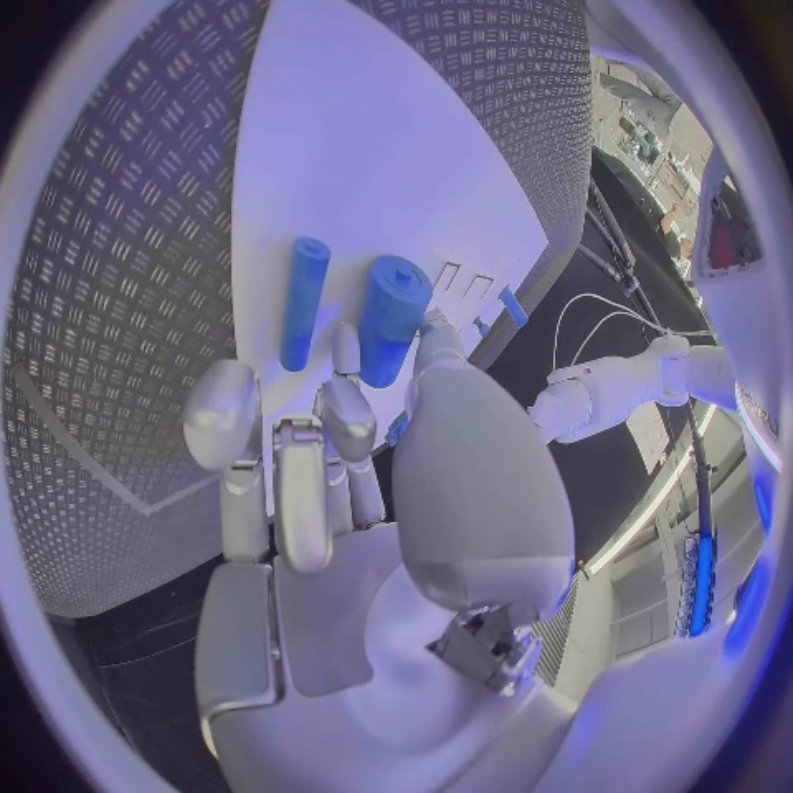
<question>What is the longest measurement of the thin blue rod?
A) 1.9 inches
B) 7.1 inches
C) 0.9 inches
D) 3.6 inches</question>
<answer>A</answer>
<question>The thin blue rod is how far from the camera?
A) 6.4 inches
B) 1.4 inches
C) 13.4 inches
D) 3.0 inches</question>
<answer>D</answer>
